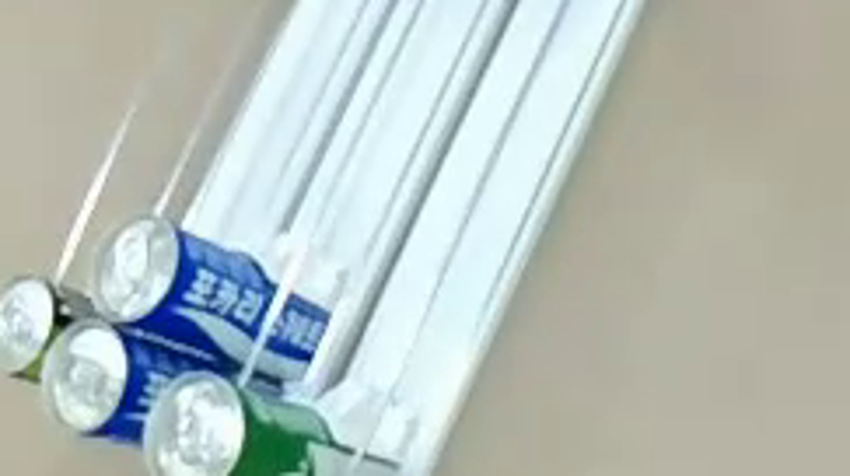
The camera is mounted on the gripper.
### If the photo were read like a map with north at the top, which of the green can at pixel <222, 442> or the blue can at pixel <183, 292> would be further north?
the blue can

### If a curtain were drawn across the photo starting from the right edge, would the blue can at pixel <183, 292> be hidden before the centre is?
no

